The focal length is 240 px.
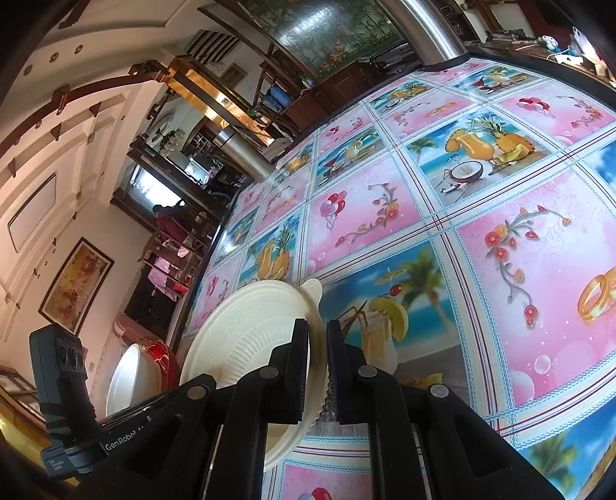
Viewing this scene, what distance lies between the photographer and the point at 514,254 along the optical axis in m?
0.109

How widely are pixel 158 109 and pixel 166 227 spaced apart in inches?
89.83

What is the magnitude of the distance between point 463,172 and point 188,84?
3729 millimetres

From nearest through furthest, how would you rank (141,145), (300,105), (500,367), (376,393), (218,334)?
(376,393), (500,367), (218,334), (300,105), (141,145)

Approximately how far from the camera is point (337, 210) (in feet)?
0.877

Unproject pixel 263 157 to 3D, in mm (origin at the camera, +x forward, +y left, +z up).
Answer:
(599, 141, 295)

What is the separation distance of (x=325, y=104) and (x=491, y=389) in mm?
3289

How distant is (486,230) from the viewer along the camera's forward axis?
0.432 ft

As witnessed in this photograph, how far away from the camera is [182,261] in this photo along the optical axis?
7.614 ft

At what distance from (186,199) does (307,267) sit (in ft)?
14.212

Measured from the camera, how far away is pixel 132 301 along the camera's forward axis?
10.840 feet

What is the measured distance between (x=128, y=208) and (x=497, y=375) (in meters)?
5.878

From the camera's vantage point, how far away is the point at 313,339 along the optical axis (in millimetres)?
114

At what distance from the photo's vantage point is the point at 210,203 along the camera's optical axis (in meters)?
4.101

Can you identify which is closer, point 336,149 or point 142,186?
point 336,149

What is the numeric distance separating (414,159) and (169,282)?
4253mm

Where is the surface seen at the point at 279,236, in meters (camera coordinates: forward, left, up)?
(0.334, 0.050, 0.039)

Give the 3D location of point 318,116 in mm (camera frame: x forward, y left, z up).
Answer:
(2625, -50, 1904)

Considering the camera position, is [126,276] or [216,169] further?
[216,169]

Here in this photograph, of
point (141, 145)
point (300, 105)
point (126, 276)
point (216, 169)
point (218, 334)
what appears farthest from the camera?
point (216, 169)

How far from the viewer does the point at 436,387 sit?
6.4cm

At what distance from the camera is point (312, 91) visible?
2455 millimetres

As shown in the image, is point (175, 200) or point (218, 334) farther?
point (175, 200)
